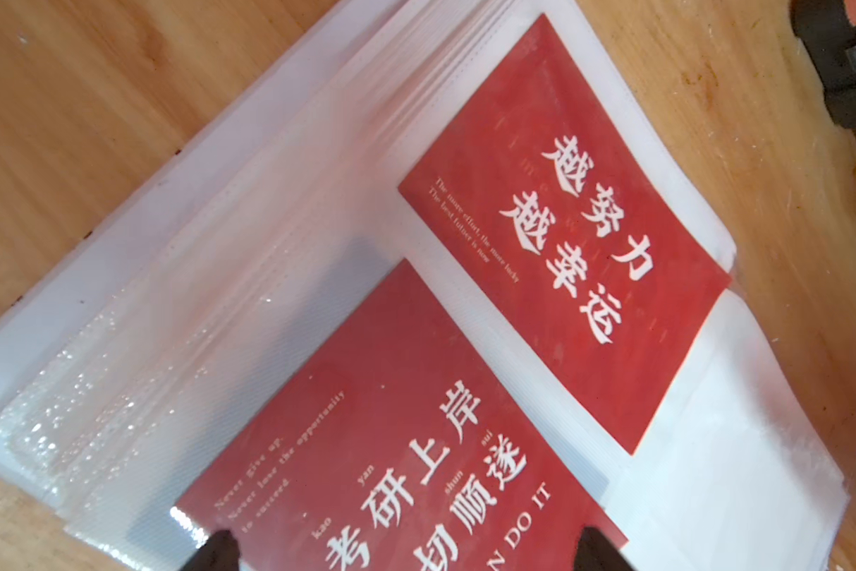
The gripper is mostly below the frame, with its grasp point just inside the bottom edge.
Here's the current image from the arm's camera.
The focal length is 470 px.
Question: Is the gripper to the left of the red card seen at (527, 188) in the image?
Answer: yes

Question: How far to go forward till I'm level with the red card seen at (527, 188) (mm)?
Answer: Around 125 mm forward.

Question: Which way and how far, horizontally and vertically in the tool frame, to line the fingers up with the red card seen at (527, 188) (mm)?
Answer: It's 51 mm right and 36 mm up in the gripper's frame.

